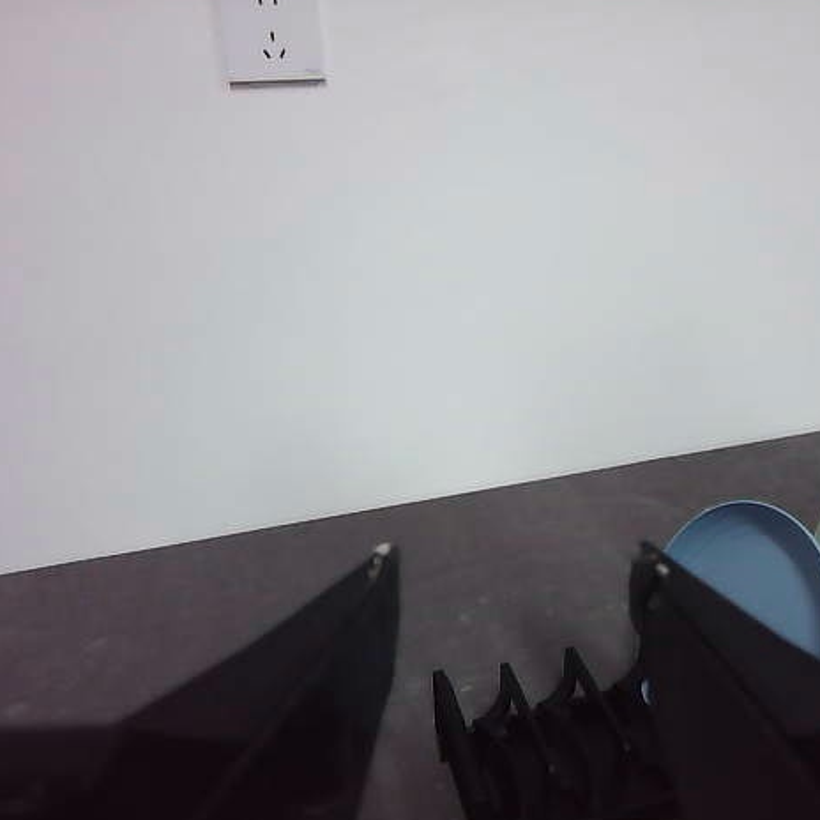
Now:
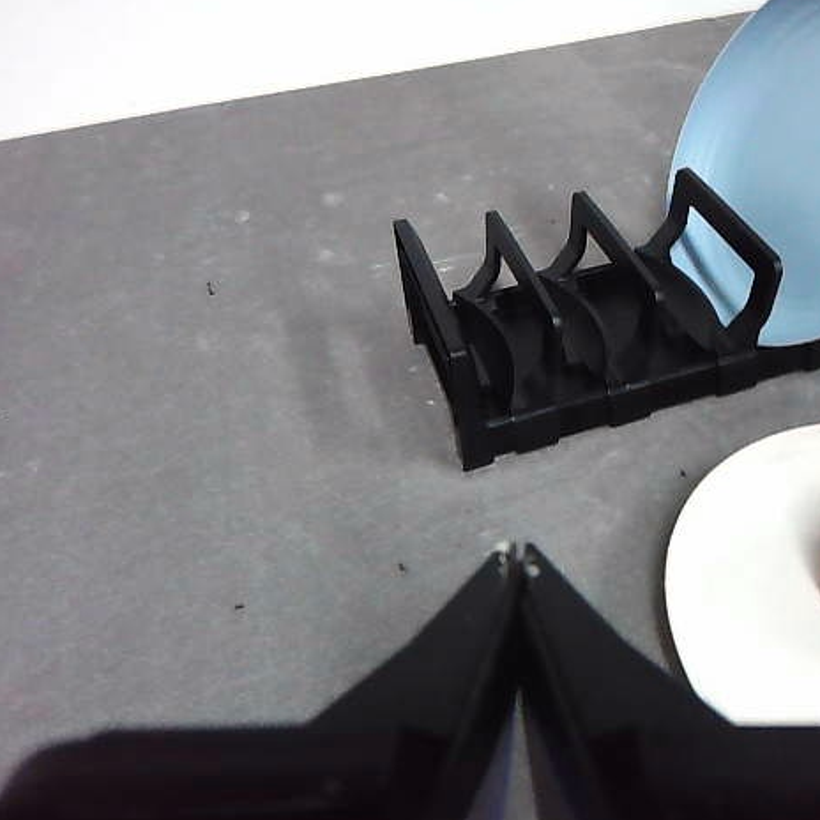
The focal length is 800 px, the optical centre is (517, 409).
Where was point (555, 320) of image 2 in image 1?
[551, 767]
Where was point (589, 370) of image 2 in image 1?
[577, 797]
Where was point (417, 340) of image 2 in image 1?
[443, 759]
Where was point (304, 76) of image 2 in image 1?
[360, 503]
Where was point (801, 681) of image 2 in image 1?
out of view
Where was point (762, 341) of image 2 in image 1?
hidden
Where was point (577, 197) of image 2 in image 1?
[568, 651]
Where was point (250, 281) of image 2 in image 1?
hidden
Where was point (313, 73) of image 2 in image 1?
[367, 500]
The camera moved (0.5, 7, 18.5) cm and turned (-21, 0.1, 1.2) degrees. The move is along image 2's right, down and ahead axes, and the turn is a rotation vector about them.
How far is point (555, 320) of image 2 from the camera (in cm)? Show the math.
Match in image 1: (551, 767)
Lens distortion: small
Corrected for the turn = (551, 767) rotated by (21, -0.1, -1.2) degrees = (551, 452)
Disparity in y = 452 - 320 = 132 px
Pixels from centre = 452 - 409 = 43 px
Depth = (focal length * move down - pixels from centre * move ahead) / disparity = (800 * 7 - 43 * 18.5) / 132 = (5600 - 795.5) / 132 = 4804.5 / 132 = 36.4 cm
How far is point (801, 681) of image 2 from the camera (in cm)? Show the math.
Match in image 1: out of view, so can't triangulate
Depth by eye ≈ 31.4 cm
